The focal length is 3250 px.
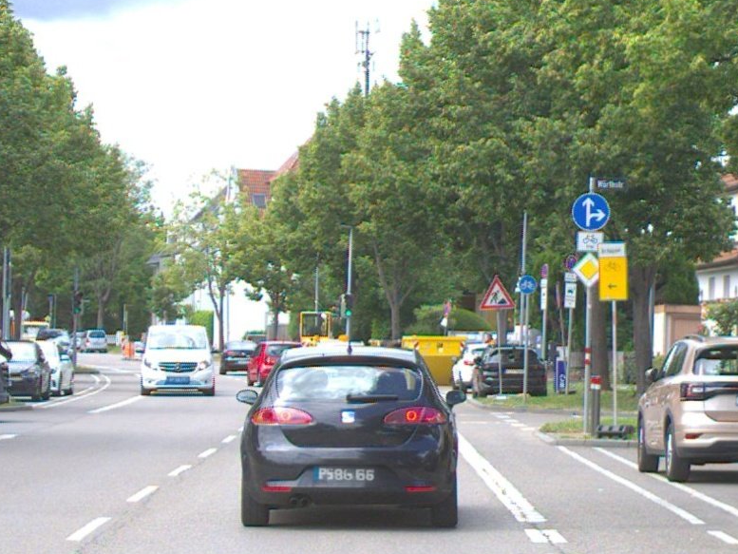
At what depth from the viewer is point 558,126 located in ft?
226

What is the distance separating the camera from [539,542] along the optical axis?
24.0 m

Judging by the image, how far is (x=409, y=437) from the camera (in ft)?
81.4

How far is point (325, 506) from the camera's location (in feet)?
82.1

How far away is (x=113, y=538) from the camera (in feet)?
79.5
